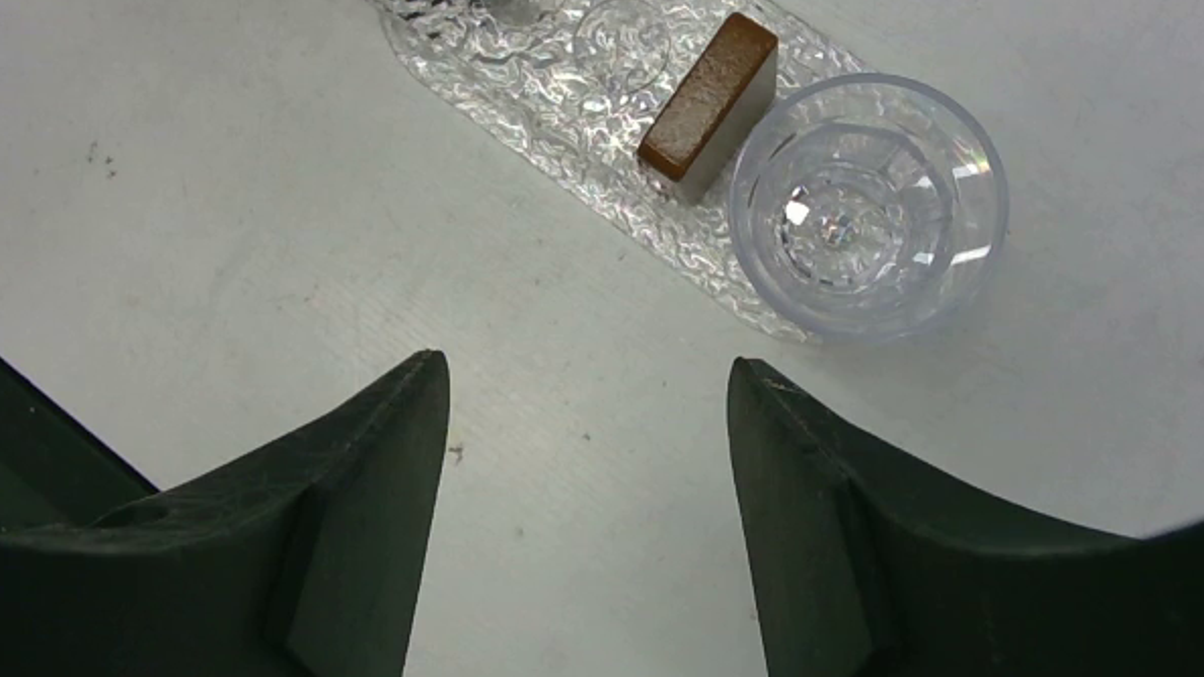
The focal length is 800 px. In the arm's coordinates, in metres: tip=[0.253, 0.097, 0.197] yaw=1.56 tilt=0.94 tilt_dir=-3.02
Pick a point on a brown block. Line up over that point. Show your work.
Brown block: at (722, 96)
Going straight down, the gripper lands at: (677, 347)
Error right in the image ≈ 0.022 m
Error up in the image ≈ 0.085 m
Image right, in the arm's axes = (cos(yaw), sin(yaw)) = (cos(1.56), sin(1.56)) = (0.011, 1.000)
Image up, in the arm's axes = (-sin(yaw), cos(yaw)) = (-1.000, 0.011)
Move = error right × image right + error up × image up = 0.022 × (0.011, 1.000) + 0.085 × (-1.000, 0.011) = (-0.085, 0.023) m
Target = tip + move = (0.253, 0.097) + (-0.085, 0.023) = (0.168, 0.120) m
Distance to move = √((-0.085)² + 0.023²) = 0.088 m
Lined up before moving (within 0.02 m)? 0.088 ≥ 0.02, so no
